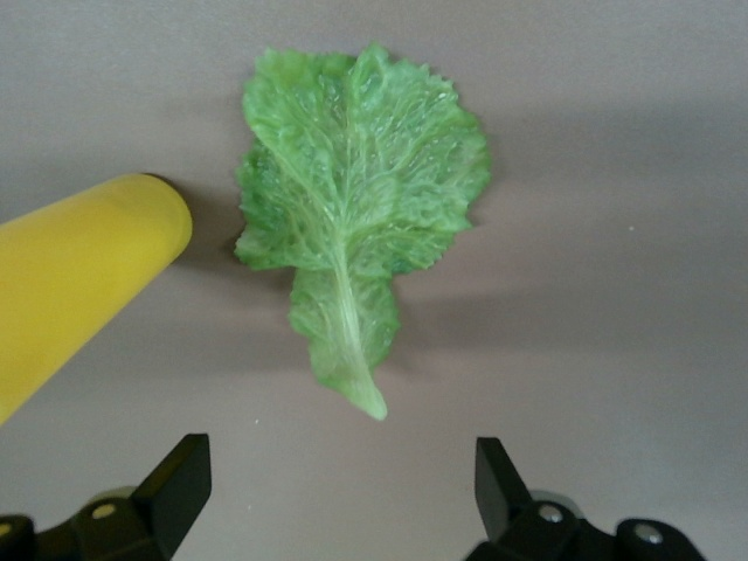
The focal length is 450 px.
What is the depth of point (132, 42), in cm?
20.0
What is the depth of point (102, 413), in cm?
29.5
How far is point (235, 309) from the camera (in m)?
0.256
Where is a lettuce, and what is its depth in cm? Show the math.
Pixel: (357, 246)
Edge pixels: (238, 170), (438, 258)
Apparent size = sqrt((438 - 238)^2 + (258 - 170)^2) = 219 px
True size ≈ 10.9 cm
Depth = focal length * true size / apparent size = 450 * 10.9 / 219 = 22.4 cm
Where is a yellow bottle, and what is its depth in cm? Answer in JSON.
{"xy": [76, 281], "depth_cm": 14.8}
